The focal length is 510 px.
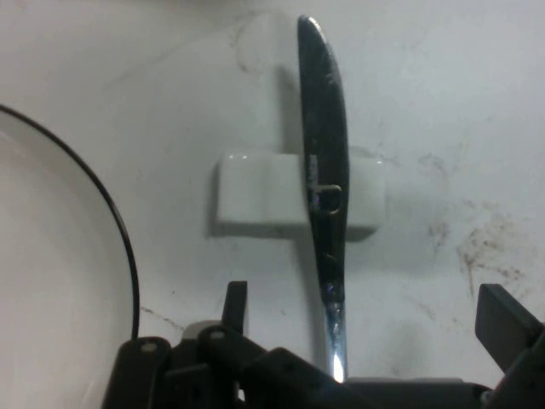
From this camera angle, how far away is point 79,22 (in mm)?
237

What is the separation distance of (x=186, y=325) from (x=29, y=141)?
10.4 cm

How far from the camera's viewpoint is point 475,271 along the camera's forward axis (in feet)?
0.748

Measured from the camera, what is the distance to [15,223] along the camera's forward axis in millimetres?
224

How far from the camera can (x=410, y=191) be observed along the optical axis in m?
0.231

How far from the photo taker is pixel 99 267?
0.729 ft

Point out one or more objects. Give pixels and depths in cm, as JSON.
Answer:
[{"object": "bowl", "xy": [50, 281], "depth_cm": 22.1}, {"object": "knife", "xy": [322, 127], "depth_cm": 20.9}]

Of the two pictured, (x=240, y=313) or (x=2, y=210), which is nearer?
(x=240, y=313)

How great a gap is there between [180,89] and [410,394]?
0.571 ft

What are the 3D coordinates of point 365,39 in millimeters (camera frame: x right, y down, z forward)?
(43, -76, 239)

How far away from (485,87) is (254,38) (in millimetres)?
108

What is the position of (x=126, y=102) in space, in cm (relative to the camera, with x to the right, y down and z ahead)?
(-6.6, -4.6, 23.3)

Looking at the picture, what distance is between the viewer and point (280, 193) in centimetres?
21.4

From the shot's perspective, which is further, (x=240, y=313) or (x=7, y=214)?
(x=7, y=214)

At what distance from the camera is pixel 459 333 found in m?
0.226

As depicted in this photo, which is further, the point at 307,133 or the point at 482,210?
the point at 482,210

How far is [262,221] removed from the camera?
0.701 feet

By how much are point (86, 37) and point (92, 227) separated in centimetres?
8.7
